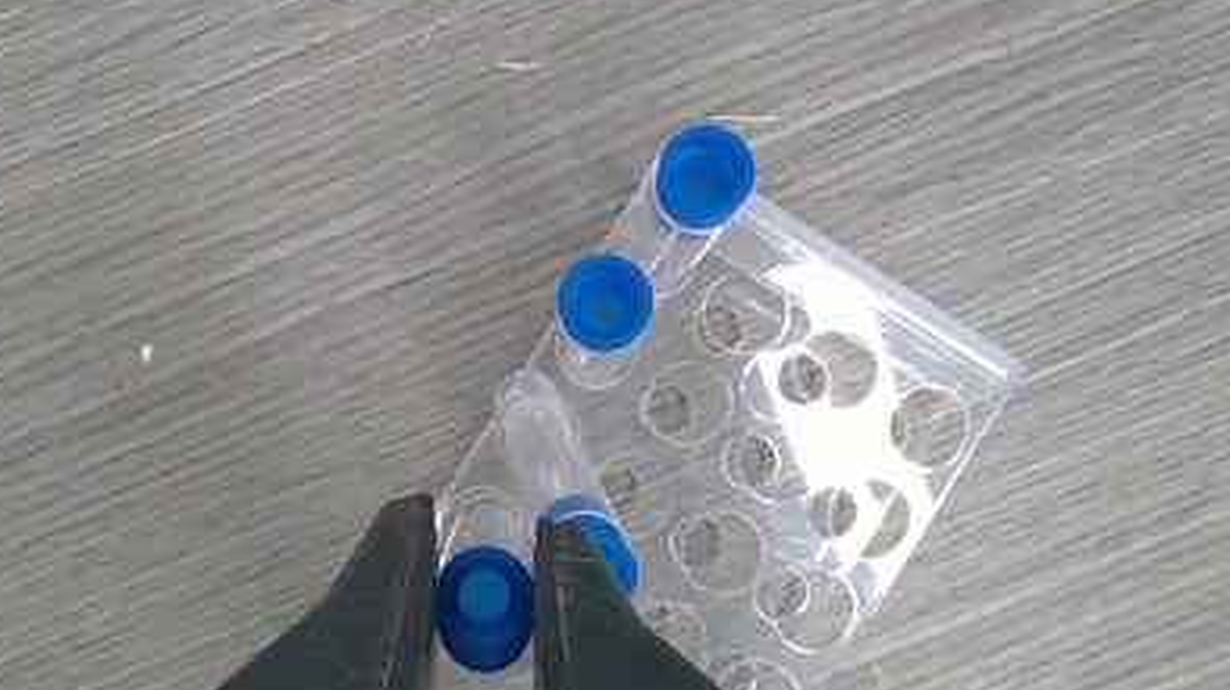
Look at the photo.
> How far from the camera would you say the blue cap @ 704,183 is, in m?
0.168 m.
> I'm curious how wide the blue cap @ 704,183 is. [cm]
1.3 cm.
